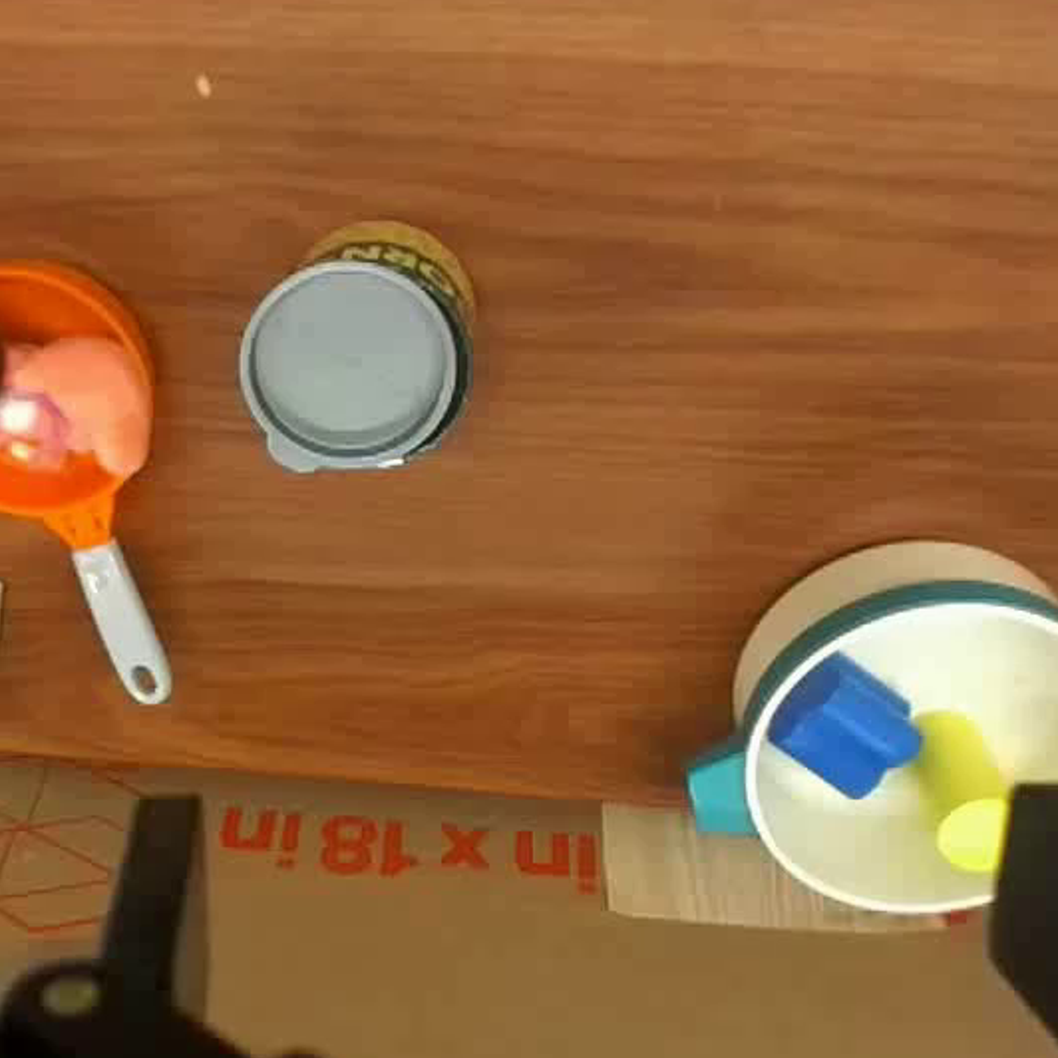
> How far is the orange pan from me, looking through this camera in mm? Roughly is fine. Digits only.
483
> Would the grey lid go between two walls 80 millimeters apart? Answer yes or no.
yes
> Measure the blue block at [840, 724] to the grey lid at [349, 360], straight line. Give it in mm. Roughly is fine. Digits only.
213
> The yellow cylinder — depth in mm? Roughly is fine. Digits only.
524
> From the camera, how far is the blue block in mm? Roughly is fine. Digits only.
505
